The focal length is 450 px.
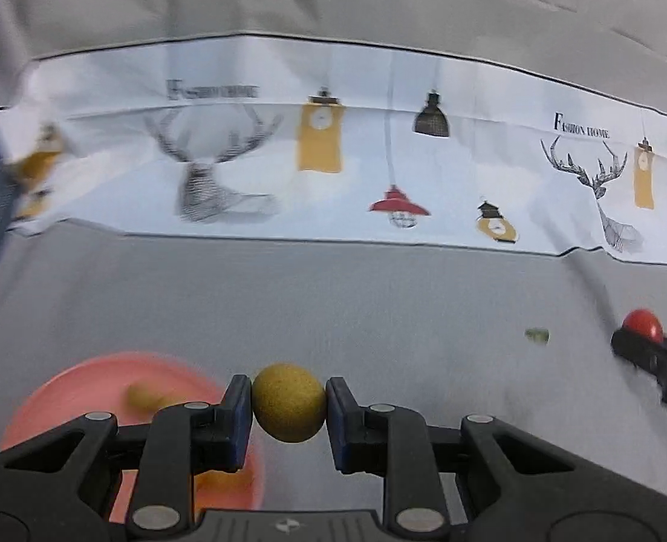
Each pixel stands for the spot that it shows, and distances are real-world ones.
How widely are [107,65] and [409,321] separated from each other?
1.570ft

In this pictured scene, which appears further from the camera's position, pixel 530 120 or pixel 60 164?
pixel 530 120

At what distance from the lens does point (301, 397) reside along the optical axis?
0.130 m

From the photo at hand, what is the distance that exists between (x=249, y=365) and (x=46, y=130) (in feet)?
1.230

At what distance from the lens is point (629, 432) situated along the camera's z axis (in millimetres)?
381

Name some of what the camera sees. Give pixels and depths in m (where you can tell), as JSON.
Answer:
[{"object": "white printed band", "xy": [334, 158]}, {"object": "pink plate", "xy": [61, 394], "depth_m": 0.303}, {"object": "yellow-green round fruit", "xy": [289, 403], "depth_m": 0.129}, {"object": "small green scrap", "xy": [537, 335], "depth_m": 0.462}, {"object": "grey cloth", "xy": [364, 291], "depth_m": 0.467}]

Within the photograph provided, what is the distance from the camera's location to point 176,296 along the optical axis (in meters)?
0.422

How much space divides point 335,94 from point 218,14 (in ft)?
0.618

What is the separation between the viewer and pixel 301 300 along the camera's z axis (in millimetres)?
447

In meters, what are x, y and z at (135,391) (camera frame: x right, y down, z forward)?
(-0.154, 0.095, 0.320)

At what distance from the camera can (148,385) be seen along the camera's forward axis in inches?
12.99

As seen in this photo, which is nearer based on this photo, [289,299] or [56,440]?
[56,440]

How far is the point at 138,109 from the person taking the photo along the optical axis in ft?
1.747

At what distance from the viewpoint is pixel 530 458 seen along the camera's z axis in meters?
0.084

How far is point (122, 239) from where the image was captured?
1.496 feet

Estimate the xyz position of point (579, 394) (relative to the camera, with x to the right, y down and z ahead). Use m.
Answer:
(0.262, 0.127, 0.411)

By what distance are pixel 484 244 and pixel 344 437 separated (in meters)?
0.492

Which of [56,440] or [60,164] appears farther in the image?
[60,164]
